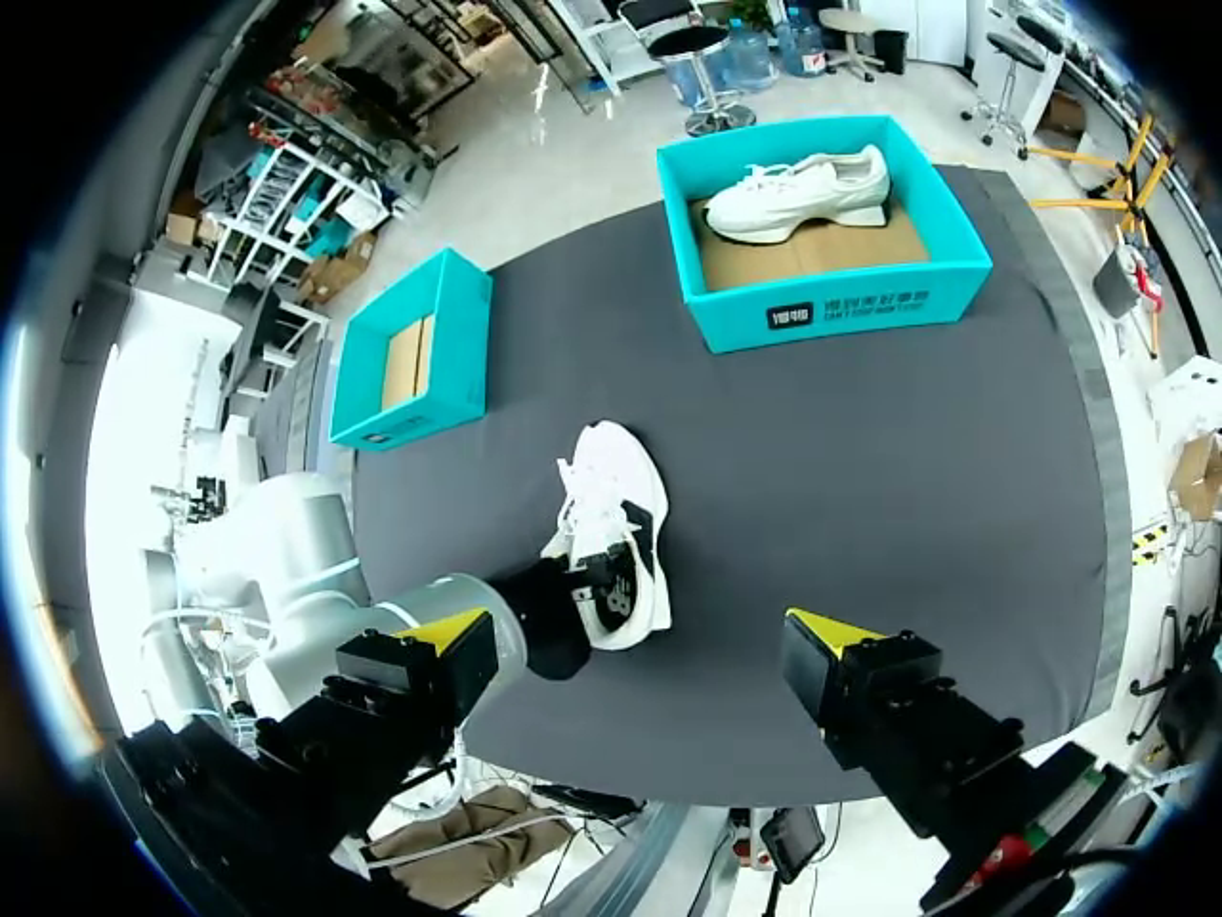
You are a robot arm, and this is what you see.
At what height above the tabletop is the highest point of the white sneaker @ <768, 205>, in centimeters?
The top of the white sneaker @ <768, 205> is 10.5 centimeters above the tabletop.
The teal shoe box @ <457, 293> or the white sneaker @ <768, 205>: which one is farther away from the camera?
Ranking the teal shoe box @ <457, 293> and the white sneaker @ <768, 205> by depth, the farther comes out as the teal shoe box.
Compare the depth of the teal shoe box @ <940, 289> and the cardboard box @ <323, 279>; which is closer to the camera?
Weighing the teal shoe box @ <940, 289> against the cardboard box @ <323, 279> for camera distance, the nearer is the teal shoe box.
